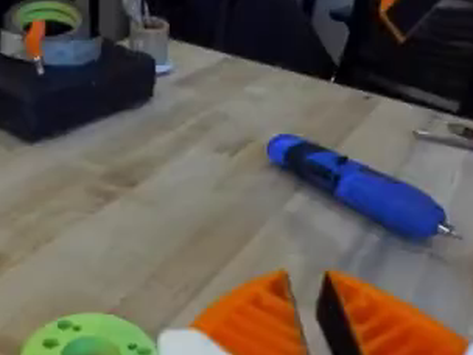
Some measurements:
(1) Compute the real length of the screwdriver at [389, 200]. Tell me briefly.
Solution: About 8.6in, I think.
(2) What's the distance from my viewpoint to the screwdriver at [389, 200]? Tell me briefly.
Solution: 21.7in, roughly.
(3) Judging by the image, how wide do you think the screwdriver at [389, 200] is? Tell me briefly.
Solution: roughly 1.7in
